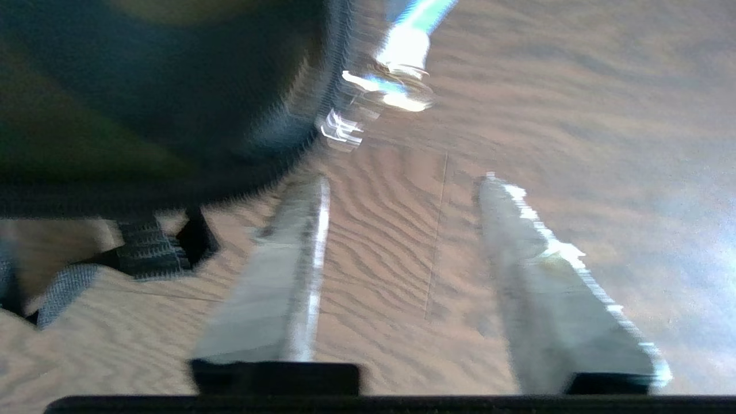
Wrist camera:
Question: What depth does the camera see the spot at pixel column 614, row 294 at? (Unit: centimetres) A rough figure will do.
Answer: 27

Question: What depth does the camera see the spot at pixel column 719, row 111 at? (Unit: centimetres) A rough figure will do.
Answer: 23

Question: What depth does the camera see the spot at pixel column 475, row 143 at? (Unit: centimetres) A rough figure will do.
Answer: 24

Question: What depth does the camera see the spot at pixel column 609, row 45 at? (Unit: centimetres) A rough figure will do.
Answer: 22

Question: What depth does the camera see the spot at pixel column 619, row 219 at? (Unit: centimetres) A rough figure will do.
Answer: 25

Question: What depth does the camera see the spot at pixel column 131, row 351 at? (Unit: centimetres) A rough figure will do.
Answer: 30

